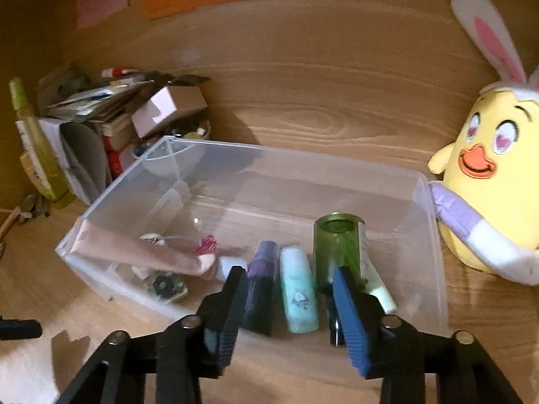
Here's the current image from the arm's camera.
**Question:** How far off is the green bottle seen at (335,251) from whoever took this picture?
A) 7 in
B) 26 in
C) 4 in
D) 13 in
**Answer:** A)

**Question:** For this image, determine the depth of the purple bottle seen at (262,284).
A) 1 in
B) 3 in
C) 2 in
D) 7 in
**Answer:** D)

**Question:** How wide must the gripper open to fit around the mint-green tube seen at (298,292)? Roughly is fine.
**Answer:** 1 in

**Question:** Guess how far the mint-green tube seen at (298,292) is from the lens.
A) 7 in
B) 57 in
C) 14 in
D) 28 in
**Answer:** A)

